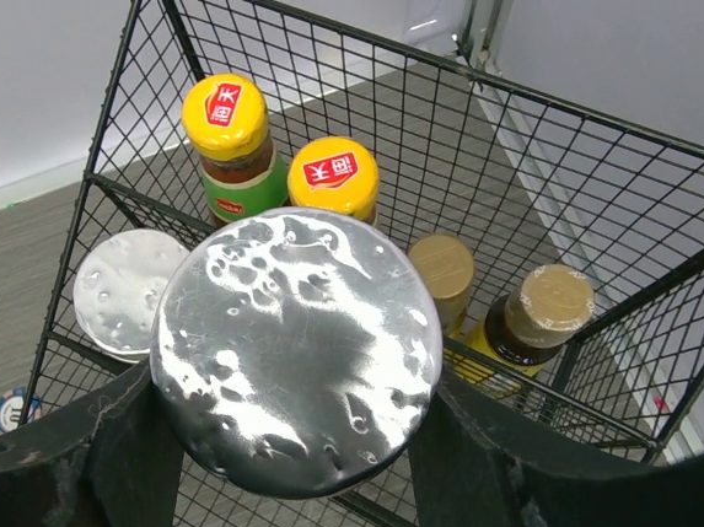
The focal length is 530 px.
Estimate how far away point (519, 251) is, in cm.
40.9
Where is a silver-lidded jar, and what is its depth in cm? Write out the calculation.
Pixel: (296, 349)
Endpoints: (244, 218), (351, 485)
Apparent size = sqrt((351 - 244)**2 + (485 - 218)**2) = 288 px
Physical size ~ 5.5 cm
Distance = focal length * physical size / apparent size = 530 * 5.5 / 288 = 10.1 cm
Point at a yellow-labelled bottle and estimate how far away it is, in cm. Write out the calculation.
Pixel: (441, 257)
Endpoints: (430, 234), (466, 312)
Apparent size = sqrt((466 - 430)**2 + (312 - 234)**2) = 86 px
Physical size ~ 3.8 cm
Distance = focal length * physical size / apparent size = 530 * 3.8 / 86 = 23.4 cm
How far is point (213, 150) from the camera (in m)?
0.20
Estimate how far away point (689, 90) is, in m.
0.30
